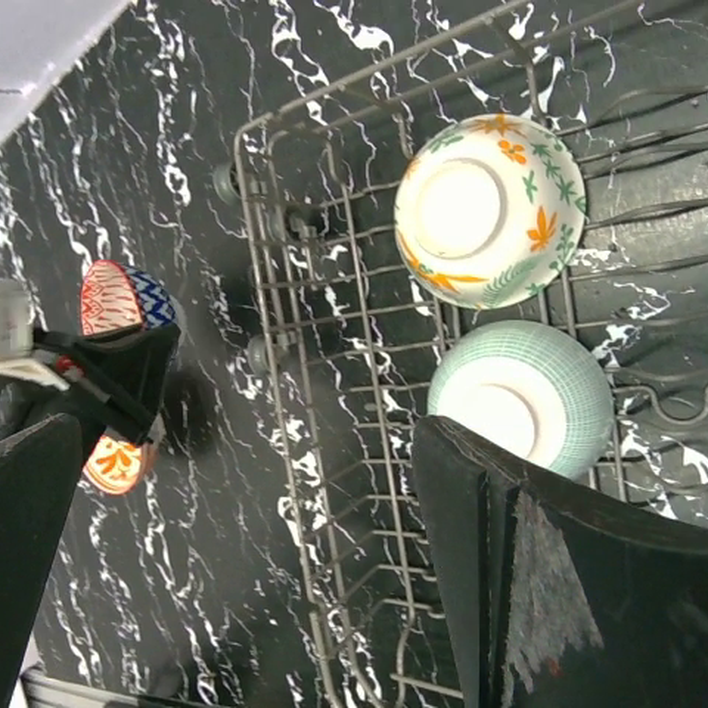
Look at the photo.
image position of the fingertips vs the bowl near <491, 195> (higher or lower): Lower
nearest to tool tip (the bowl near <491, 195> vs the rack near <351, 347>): The bowl
